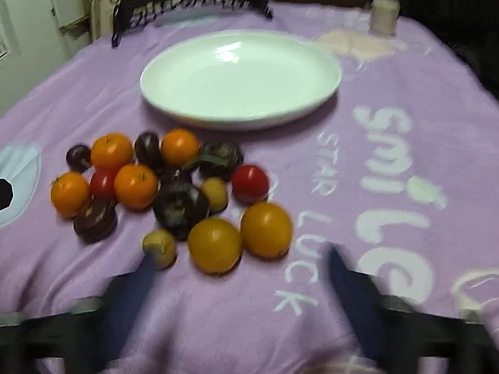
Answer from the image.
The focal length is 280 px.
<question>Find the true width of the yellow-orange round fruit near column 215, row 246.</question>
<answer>3.6 centimeters</answer>
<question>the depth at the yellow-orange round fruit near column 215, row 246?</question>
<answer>17.2 centimeters</answer>
